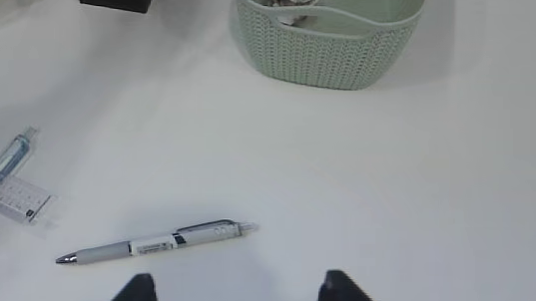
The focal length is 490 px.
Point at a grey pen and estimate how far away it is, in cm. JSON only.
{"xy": [223, 229], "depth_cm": 37.1}
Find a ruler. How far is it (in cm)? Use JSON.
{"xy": [16, 199], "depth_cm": 39.3}
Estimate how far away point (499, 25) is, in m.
0.48
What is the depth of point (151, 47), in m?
0.48
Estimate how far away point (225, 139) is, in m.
0.42
